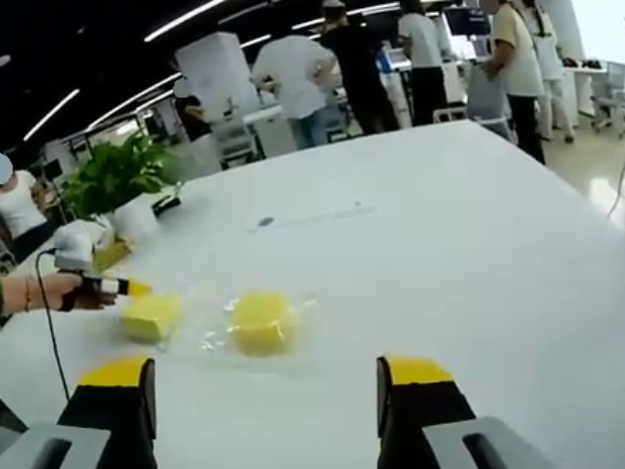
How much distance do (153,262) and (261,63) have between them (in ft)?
7.351

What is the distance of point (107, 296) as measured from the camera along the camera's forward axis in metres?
0.432

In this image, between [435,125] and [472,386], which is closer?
[472,386]

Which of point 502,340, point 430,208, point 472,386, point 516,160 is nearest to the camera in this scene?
point 472,386

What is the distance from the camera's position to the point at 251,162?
11.485 feet

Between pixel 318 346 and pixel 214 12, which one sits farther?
pixel 214 12

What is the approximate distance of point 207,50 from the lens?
4674mm

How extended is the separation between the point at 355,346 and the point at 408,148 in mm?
718

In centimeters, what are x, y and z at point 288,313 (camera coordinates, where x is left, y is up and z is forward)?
(2.8, -9.8, 36.2)

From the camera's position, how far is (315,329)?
1.199 feet

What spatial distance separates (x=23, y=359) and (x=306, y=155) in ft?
3.689

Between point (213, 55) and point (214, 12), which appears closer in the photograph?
point (214, 12)

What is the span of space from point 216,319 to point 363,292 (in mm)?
222

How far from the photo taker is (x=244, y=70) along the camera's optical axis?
5.310m

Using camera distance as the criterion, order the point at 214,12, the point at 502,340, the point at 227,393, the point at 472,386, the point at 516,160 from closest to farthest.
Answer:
the point at 472,386 → the point at 502,340 → the point at 227,393 → the point at 516,160 → the point at 214,12

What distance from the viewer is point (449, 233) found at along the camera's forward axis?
0.461m

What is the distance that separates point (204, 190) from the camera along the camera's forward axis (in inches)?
42.59

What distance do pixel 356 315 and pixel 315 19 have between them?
251.88 inches

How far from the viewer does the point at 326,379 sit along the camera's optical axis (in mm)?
297

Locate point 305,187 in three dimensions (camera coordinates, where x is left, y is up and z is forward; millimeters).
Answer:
(18, 127, 806)

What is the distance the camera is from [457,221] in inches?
18.89

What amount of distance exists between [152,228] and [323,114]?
216.1 cm

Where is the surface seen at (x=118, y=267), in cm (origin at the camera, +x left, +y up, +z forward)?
(52.4, -9.3, 68.8)
